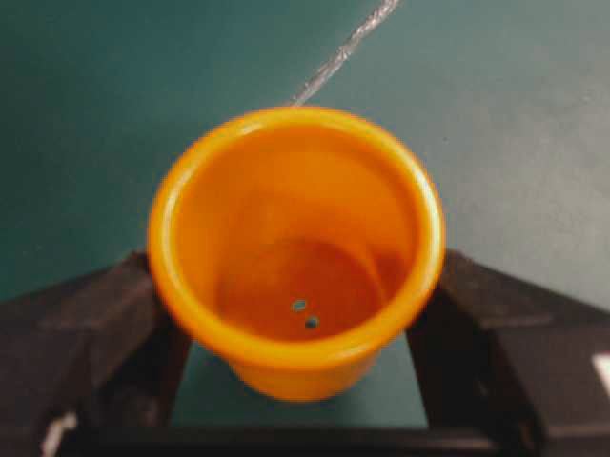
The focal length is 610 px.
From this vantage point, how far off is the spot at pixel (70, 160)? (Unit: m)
0.177m
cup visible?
Yes
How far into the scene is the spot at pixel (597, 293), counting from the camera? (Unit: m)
0.157m
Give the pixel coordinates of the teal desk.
(515, 143)
